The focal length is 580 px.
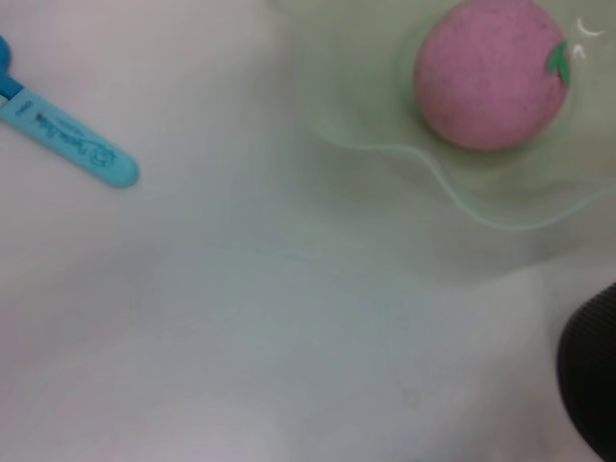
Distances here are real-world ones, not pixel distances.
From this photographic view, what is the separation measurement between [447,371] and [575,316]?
2.25 inches

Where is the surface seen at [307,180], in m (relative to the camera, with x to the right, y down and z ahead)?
(-0.003, -0.024, 0.263)

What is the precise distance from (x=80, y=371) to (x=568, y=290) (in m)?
0.198

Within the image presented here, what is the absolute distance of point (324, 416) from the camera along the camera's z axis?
8.60 inches

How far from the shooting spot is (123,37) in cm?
29.3

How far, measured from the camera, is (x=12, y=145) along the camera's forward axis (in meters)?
0.262

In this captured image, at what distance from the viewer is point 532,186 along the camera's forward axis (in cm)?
26.7

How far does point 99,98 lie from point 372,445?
0.196 meters

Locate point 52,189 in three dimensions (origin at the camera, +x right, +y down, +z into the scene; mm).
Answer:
(-113, -19, 253)

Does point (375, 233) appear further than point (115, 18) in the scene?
No

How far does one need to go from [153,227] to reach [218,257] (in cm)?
3.1

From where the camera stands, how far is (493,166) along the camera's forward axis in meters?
0.270

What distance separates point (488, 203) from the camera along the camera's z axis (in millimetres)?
261

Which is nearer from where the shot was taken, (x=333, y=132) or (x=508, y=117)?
(x=508, y=117)

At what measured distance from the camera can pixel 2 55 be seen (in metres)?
0.277

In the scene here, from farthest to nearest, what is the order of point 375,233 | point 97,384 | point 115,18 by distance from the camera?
1. point 115,18
2. point 375,233
3. point 97,384

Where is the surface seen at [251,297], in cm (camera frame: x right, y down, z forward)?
(-2.6, 2.7, 23.7)

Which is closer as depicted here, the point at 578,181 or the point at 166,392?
the point at 166,392

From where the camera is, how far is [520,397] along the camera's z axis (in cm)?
22.6

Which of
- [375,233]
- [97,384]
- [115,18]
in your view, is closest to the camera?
[97,384]

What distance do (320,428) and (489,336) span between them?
7.7cm

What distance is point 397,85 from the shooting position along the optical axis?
28.6cm

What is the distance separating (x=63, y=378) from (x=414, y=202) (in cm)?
16.0
